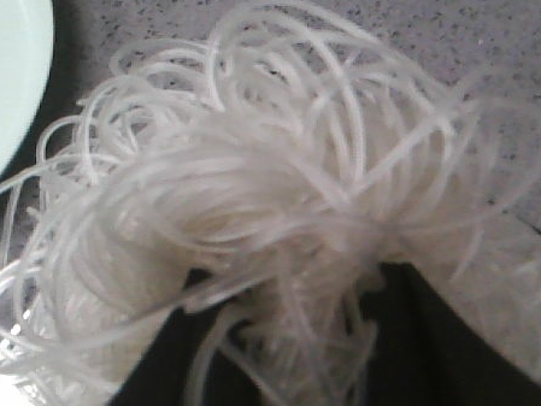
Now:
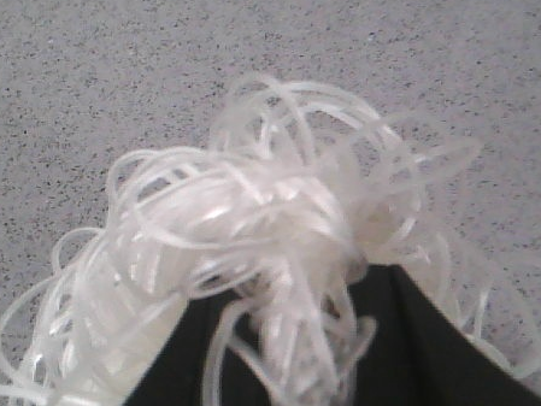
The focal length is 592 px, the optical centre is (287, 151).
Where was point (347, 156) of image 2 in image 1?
moved
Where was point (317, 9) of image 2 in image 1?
out of view
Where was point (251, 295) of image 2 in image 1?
moved
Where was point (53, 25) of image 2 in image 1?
out of view
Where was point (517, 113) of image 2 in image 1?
out of view
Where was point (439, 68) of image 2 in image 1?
out of view
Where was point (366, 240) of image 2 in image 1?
moved
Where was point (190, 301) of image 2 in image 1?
on the gripper
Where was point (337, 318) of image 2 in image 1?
moved
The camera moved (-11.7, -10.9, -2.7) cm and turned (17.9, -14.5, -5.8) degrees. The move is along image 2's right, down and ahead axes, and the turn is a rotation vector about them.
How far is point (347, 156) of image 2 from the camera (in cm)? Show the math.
In image 1: it moved, so can't triangulate
Depth by eye: about 12.6 cm
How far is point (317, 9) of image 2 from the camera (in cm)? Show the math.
In image 1: out of view, so can't triangulate
Depth by eye: about 47.0 cm
